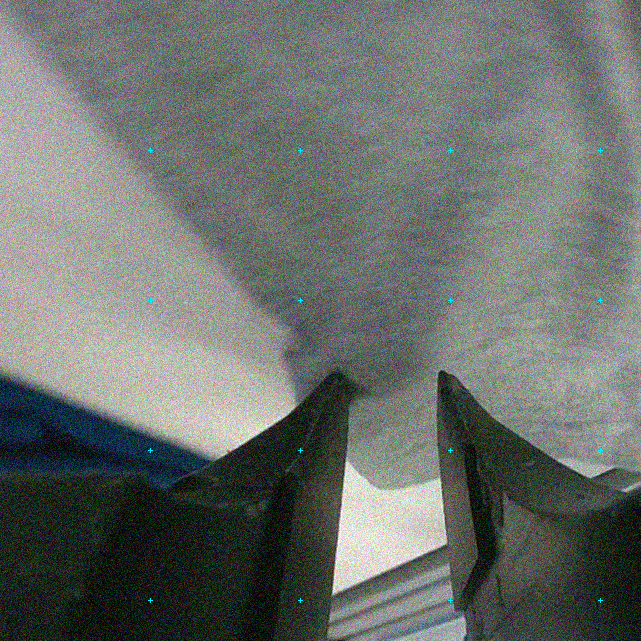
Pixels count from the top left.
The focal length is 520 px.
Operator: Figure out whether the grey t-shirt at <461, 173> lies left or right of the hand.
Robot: right
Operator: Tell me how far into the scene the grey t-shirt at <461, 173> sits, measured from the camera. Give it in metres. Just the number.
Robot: 0.122
